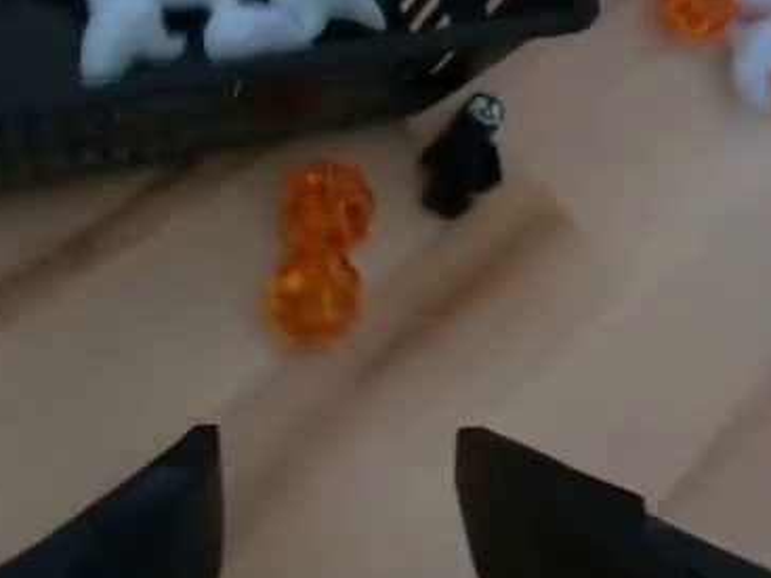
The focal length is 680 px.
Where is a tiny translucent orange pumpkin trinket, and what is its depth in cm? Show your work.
Pixel: (314, 299)
Endpoints: (265, 297), (360, 297)
Apparent span = 360 - 265 = 95 px
True span ≈ 2.2 cm
Depth = focal length × true span / apparent span = 680 × 2.2 / 95 = 15.7 cm
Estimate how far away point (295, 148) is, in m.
0.176
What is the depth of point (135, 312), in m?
0.156
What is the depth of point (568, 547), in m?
0.073
